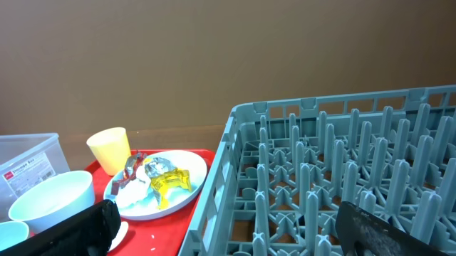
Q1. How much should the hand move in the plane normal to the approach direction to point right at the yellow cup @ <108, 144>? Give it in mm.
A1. 227 millimetres to the left, 143 millimetres down.

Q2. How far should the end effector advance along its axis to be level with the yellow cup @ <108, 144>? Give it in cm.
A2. 31.4 centimetres.

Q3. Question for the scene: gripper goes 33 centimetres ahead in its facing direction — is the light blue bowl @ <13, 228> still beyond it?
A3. No.

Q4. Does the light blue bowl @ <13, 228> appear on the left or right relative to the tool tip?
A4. Left.

